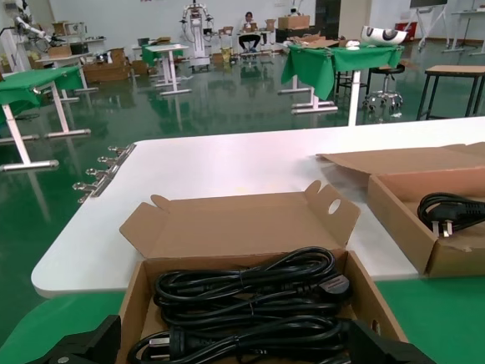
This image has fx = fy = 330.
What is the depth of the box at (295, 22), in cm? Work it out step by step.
Real size ≈ 40.8 cm
Edge pixels: (279, 22), (310, 22)
Size in the image = 310 − 279 = 31 px
Depth = focal length × real size ÷ size in the image = 330 × 40.8 ÷ 31 = 434.3 cm
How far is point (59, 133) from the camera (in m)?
3.538
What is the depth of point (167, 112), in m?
4.046
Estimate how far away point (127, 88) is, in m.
5.621
